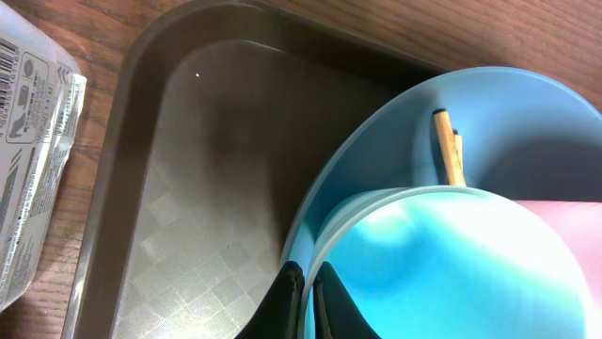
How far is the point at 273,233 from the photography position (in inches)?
6.09

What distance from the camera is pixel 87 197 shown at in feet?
0.43

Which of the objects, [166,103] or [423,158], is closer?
[166,103]

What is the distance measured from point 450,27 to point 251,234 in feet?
0.54

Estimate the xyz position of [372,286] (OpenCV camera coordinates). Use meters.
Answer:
(0.035, 0.058, 0.151)

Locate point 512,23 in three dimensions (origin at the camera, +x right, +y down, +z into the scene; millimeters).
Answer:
(132, -93, 191)

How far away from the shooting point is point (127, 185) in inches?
5.32

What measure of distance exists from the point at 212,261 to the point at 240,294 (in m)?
0.02

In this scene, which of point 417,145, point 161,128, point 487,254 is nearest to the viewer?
point 487,254

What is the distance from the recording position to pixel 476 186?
0.18 m

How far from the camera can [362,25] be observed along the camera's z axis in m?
0.16

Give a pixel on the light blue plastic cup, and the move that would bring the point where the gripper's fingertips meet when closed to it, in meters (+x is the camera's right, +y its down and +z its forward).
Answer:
[442,264], offset (0.063, 0.008, 0.041)

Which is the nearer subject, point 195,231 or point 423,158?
point 195,231

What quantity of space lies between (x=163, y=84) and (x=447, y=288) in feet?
0.50

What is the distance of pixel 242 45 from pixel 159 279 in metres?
0.12

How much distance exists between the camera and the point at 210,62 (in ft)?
0.47

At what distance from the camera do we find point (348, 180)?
157 mm

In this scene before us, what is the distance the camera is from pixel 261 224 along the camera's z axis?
153 millimetres
